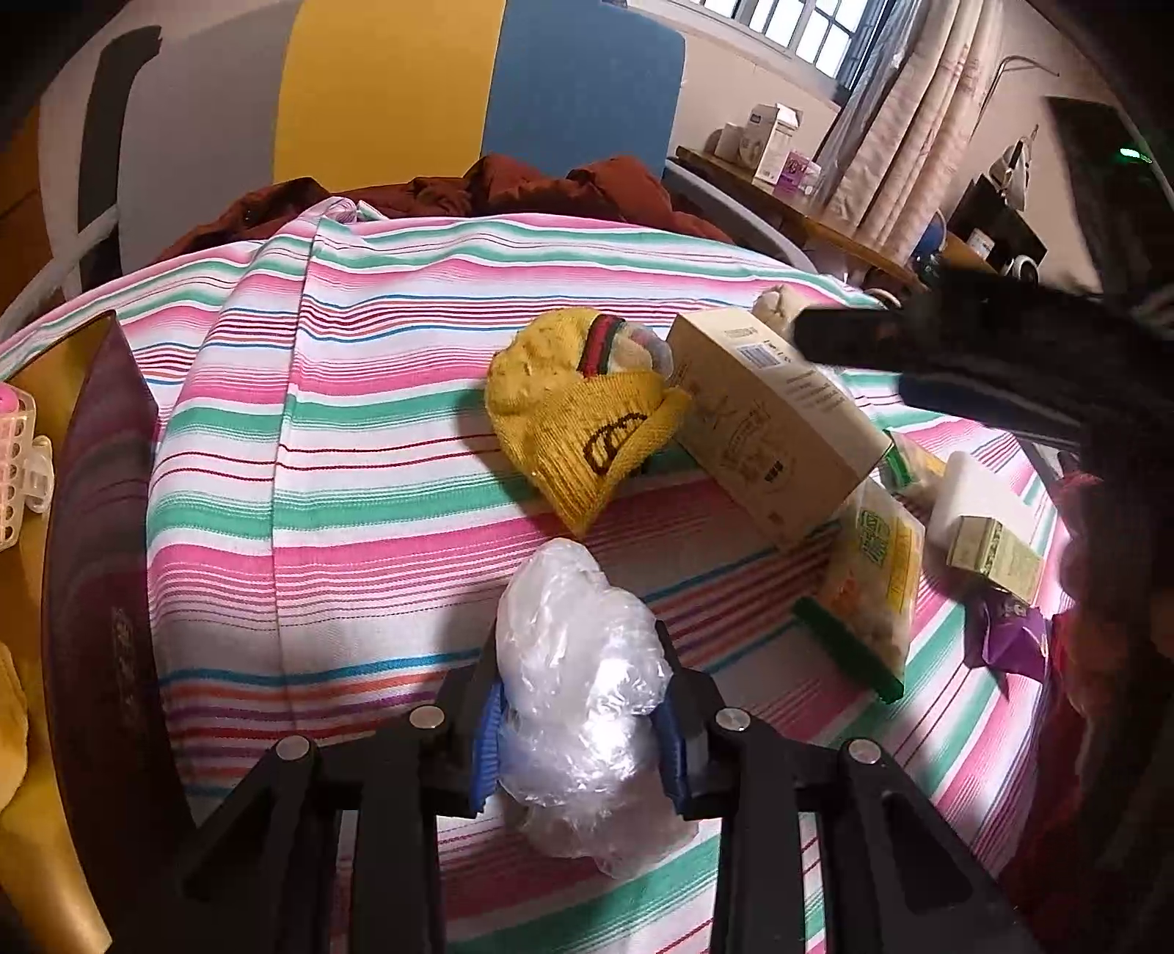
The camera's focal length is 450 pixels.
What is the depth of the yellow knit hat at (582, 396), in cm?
15.6
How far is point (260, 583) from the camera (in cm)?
11.3
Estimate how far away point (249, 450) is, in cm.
13.7
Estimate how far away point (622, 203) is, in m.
0.356
